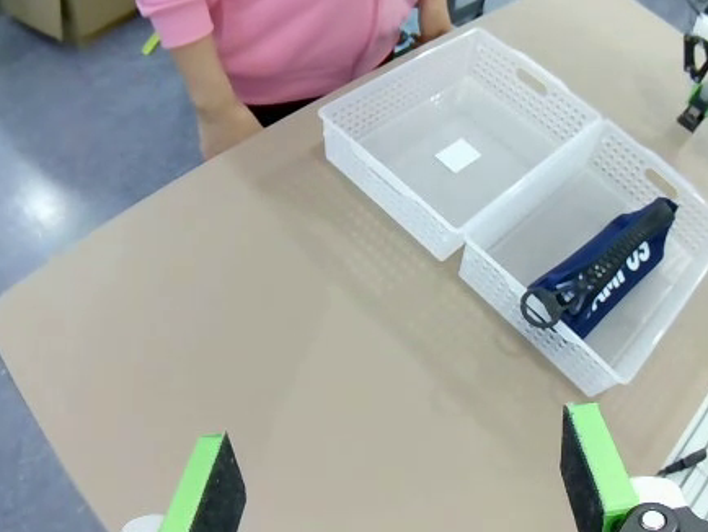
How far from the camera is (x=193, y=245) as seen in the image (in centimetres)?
62.0

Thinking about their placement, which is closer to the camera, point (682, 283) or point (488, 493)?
point (488, 493)

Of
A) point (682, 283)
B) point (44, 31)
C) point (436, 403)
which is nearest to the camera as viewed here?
point (436, 403)

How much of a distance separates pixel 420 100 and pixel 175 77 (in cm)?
155.9

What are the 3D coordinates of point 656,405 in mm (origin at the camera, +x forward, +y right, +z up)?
(570, 326, -150)

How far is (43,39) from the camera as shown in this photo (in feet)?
6.994

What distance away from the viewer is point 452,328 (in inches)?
23.51

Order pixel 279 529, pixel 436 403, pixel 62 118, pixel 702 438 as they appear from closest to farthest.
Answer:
pixel 279 529 → pixel 436 403 → pixel 702 438 → pixel 62 118

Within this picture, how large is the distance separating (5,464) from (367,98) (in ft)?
4.277

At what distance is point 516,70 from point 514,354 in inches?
15.24

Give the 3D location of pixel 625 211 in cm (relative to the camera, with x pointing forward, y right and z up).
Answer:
(70.1, 34.7, 7.0)

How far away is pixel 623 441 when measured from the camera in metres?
0.546

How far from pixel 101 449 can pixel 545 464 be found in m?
0.420

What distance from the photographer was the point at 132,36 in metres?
2.151

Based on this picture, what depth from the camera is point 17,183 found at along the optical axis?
1741 millimetres

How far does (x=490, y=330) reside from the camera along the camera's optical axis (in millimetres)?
600

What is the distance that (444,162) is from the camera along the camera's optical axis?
0.712m

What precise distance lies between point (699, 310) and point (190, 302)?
0.589 m

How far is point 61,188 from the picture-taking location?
1.745 m

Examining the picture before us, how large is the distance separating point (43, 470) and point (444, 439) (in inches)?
47.51

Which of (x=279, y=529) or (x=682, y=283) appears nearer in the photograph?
(x=279, y=529)

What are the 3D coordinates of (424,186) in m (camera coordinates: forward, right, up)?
(0.689, 0.083, 0.093)
